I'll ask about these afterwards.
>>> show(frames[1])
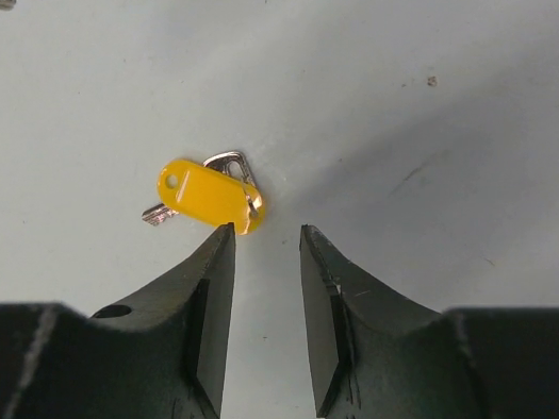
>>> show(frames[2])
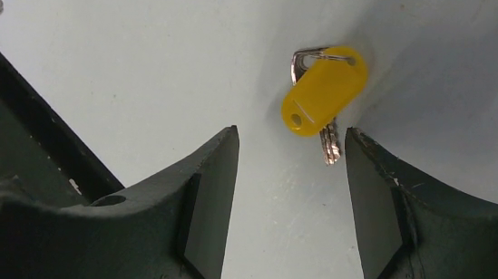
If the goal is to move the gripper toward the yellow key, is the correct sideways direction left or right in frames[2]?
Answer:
right
